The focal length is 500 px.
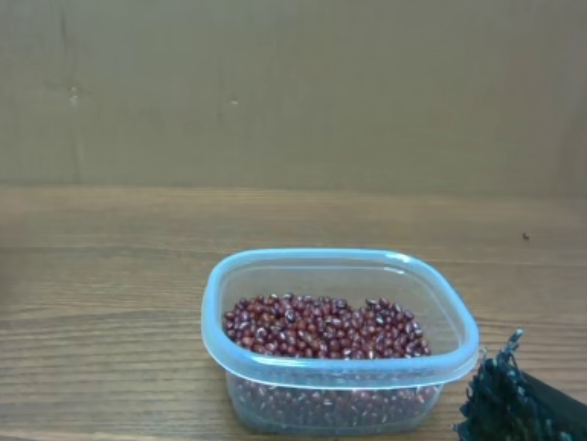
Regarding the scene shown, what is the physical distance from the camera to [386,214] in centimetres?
59.4

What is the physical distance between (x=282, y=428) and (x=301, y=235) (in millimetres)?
257

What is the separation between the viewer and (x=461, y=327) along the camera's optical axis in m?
0.302

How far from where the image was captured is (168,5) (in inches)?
20.35

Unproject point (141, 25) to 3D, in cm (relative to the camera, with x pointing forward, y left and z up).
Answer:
(52.3, 16.8, 21.6)

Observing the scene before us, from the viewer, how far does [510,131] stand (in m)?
0.636

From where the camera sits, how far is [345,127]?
0.608 metres

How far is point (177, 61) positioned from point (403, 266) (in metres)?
0.351

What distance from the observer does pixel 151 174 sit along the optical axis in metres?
0.606

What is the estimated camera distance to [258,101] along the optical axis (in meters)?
0.580

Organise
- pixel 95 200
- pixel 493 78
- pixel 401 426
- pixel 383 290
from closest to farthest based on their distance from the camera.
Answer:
pixel 401 426, pixel 383 290, pixel 95 200, pixel 493 78

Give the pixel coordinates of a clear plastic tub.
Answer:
[253,365]

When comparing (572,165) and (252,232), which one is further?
(572,165)

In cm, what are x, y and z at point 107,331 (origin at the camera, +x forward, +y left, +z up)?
(36.8, 14.3, -8.5)

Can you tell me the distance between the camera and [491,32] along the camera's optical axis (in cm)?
57.5

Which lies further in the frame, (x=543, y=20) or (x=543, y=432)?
(x=543, y=20)

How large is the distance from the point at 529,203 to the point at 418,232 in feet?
0.621

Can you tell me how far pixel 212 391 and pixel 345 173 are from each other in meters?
0.372
